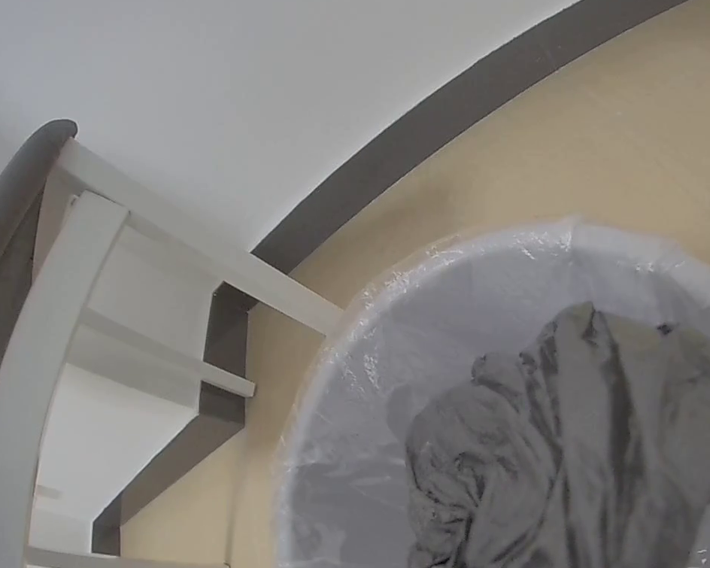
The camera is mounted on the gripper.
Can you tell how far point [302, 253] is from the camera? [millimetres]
838
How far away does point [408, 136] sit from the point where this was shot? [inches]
27.2
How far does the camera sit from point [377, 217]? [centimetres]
73.0
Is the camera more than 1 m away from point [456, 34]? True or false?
False
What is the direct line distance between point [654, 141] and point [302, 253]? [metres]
0.663
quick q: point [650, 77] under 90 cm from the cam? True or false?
True
